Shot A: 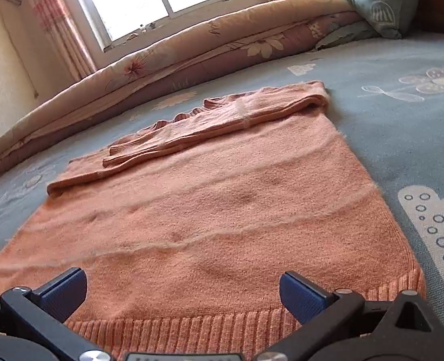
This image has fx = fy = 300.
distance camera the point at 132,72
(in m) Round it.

about 1.04 meters

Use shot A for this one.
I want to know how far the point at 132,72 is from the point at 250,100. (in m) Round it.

about 0.71 meters

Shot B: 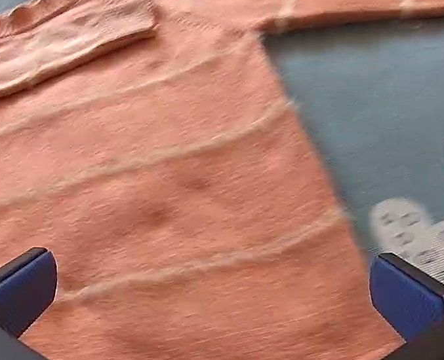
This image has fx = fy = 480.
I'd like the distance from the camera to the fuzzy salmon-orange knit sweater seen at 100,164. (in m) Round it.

about 0.33 meters

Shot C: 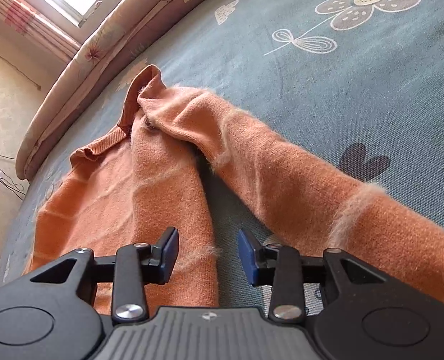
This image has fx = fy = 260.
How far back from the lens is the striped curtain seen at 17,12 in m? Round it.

about 1.67 meters

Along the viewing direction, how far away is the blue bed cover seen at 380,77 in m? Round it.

about 0.19 meters

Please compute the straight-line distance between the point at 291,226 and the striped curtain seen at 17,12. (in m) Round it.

about 3.06 meters

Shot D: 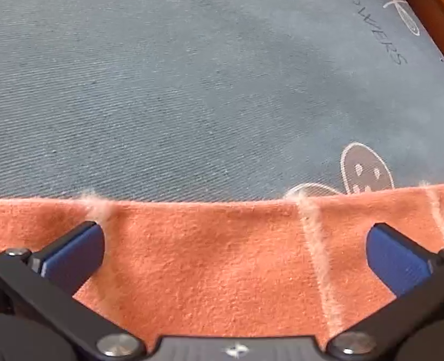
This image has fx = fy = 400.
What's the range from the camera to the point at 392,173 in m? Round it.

about 0.28 meters

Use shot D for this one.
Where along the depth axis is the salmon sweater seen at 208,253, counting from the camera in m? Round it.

about 0.18 meters

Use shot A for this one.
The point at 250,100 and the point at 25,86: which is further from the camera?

the point at 25,86

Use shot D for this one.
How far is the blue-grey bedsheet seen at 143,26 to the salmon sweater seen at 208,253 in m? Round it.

about 0.13 meters

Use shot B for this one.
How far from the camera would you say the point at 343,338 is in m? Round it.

about 0.23 meters

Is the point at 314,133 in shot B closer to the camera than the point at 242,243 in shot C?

no

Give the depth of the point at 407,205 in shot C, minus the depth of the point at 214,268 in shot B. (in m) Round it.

-0.13 meters

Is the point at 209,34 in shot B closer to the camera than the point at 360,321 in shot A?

no

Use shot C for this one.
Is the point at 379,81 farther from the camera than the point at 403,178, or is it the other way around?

the point at 379,81

